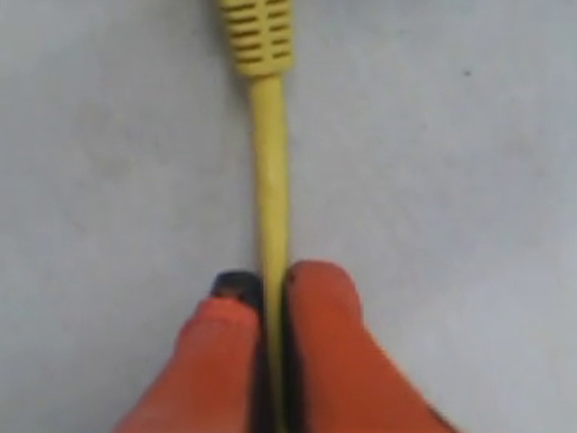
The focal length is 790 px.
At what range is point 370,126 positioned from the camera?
0.444 ft

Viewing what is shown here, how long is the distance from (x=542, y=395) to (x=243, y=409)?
0.09 m

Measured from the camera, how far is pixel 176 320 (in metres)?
0.14

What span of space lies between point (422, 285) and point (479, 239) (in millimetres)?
13

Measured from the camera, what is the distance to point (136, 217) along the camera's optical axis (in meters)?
0.13

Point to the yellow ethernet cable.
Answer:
(269, 144)

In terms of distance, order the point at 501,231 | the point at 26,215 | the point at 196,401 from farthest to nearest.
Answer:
the point at 501,231 > the point at 26,215 > the point at 196,401

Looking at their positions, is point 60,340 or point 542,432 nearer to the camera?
point 60,340

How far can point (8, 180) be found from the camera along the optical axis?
0.402 ft

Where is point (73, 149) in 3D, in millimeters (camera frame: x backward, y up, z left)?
(-124, 10, 34)

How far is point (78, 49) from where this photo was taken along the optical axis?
120 mm

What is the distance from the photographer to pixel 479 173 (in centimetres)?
14.3

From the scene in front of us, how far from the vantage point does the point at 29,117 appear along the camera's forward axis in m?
0.12

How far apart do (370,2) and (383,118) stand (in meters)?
0.02

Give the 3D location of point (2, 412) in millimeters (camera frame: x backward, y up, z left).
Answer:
(-133, -31, 46)

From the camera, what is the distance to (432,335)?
0.489 ft

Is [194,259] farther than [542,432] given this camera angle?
No

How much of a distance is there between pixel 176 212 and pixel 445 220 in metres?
0.05
